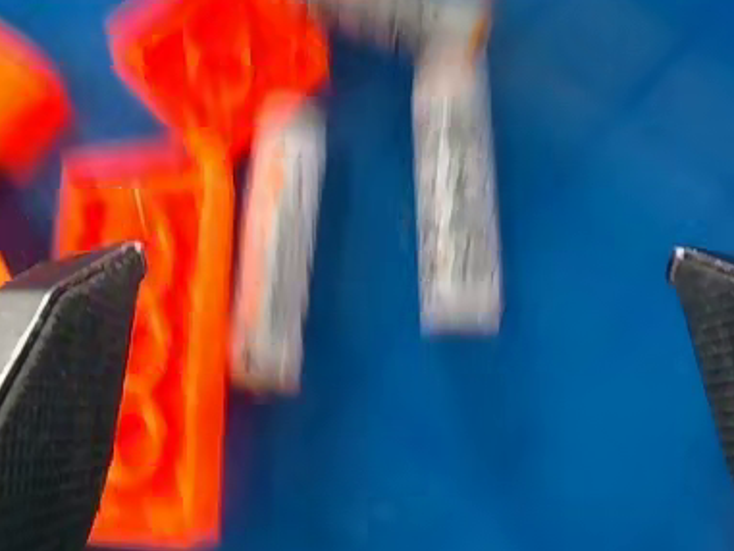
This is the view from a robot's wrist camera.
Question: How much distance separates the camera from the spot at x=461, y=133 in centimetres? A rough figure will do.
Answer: 14 cm.

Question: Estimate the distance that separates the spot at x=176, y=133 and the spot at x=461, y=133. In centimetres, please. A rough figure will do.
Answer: 6 cm.

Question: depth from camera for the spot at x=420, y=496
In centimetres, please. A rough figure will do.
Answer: 14 cm.

